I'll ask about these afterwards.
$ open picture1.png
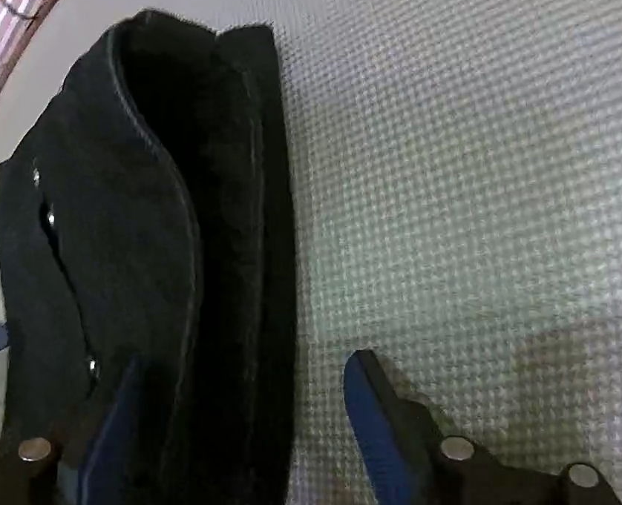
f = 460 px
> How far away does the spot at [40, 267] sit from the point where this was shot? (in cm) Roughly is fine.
19 cm
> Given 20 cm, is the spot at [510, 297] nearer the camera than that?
yes
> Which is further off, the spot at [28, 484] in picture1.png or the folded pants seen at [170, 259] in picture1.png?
the folded pants seen at [170, 259] in picture1.png
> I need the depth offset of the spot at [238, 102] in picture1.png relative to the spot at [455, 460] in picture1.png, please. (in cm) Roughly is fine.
6 cm
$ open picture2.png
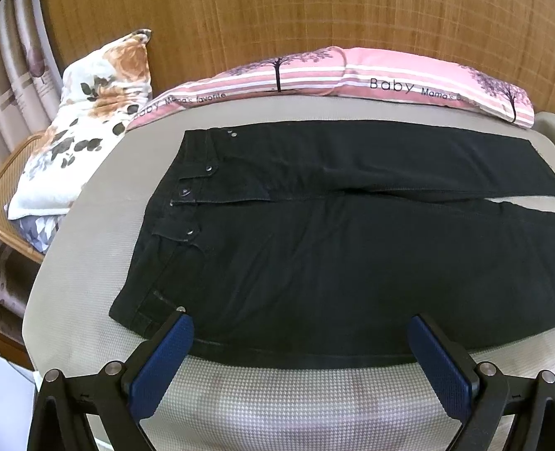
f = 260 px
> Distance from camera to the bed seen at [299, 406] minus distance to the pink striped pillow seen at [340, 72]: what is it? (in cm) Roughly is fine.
-28 cm
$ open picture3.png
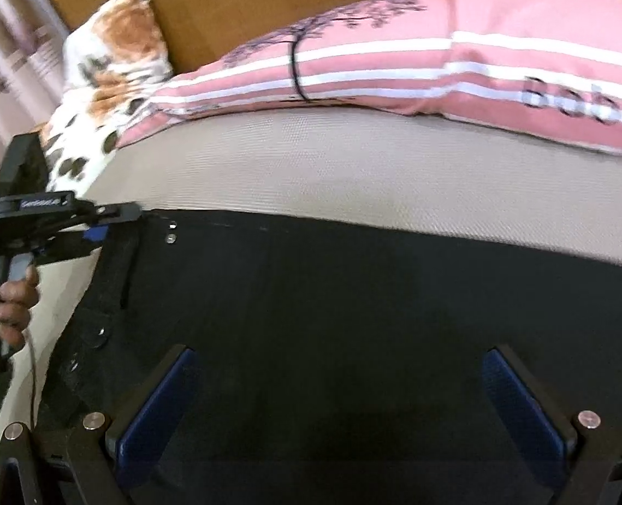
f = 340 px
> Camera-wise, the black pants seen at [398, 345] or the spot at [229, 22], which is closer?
the black pants seen at [398, 345]
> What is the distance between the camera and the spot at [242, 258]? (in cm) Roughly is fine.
23 cm
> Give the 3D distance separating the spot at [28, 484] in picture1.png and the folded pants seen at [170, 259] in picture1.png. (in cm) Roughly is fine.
7 cm
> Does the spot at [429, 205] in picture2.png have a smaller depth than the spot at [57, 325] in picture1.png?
no
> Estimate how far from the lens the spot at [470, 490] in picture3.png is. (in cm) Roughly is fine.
11 cm
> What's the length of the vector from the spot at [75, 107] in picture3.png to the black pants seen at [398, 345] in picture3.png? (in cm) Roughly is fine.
84 cm
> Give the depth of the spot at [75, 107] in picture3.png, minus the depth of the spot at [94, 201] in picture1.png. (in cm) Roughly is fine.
46 cm
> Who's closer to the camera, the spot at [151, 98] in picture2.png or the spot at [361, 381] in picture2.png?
the spot at [361, 381] in picture2.png
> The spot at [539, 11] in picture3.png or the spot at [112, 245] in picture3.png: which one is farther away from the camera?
the spot at [112, 245] in picture3.png
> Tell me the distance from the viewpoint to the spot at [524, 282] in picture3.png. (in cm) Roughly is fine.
15 cm
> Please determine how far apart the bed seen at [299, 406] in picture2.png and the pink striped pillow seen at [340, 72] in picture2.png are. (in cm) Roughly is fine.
55 cm
